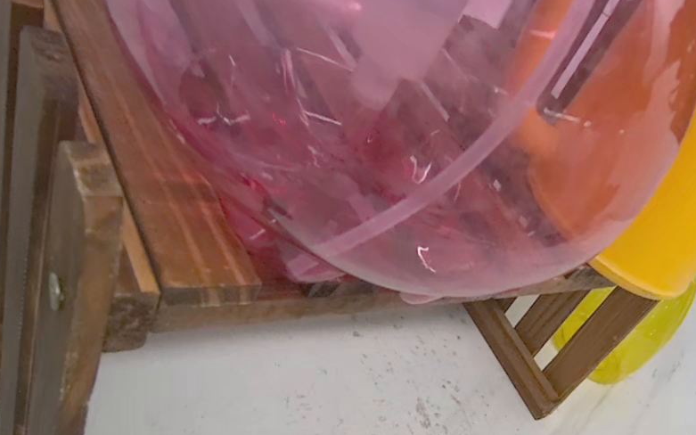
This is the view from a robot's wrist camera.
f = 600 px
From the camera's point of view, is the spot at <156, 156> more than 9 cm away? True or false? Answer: true
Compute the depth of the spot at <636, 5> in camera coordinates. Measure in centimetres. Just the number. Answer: 12.8
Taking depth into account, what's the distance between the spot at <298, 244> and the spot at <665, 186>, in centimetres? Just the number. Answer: 14.6
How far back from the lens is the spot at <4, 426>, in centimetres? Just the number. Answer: 23.1
